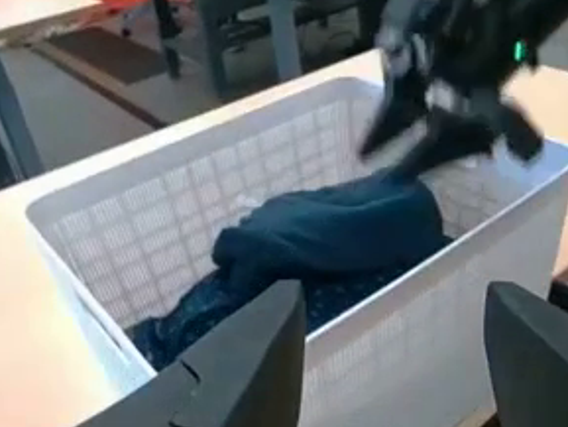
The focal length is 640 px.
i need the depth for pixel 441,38 I'd say 42.6 cm.
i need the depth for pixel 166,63 I'd say 418.4 cm.
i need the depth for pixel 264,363 I'd say 7.4 cm.
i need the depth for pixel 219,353 I'd say 7.8 cm.
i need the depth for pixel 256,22 I'd say 355.0 cm.
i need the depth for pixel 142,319 I'd say 59.7 cm.
